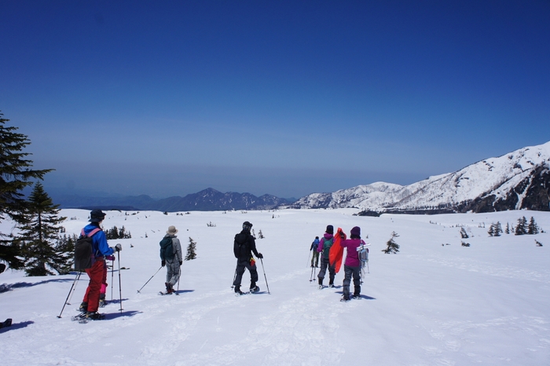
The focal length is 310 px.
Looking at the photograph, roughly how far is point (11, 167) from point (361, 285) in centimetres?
1500

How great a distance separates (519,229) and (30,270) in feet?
157

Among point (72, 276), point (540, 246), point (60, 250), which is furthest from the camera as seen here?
point (540, 246)

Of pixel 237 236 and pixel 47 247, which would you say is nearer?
pixel 237 236

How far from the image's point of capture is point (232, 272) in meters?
17.0

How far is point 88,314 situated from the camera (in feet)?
22.7

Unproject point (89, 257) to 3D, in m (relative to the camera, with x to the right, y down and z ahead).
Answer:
(-3.94, 1.58, 6.71)

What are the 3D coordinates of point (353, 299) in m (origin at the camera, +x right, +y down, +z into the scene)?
(2.44, 3.60, 9.70)

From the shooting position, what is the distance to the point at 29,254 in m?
16.2

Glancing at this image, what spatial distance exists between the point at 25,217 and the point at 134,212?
5283 centimetres

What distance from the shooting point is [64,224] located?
48.7 meters

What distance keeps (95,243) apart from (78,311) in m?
2.26

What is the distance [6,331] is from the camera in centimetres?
618

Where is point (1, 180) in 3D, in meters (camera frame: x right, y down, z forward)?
(-11.12, -0.11, 12.77)

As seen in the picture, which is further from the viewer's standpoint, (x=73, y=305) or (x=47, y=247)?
(x=47, y=247)

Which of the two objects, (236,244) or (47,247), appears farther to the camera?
(47,247)

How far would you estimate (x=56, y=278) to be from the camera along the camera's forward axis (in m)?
14.4

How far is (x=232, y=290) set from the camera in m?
11.6

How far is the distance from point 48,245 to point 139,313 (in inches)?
582

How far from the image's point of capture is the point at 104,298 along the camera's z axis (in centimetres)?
852

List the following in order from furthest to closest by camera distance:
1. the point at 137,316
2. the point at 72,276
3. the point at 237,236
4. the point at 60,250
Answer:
1. the point at 60,250
2. the point at 72,276
3. the point at 237,236
4. the point at 137,316

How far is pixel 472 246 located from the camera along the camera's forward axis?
3177 cm

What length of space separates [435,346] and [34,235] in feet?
70.3
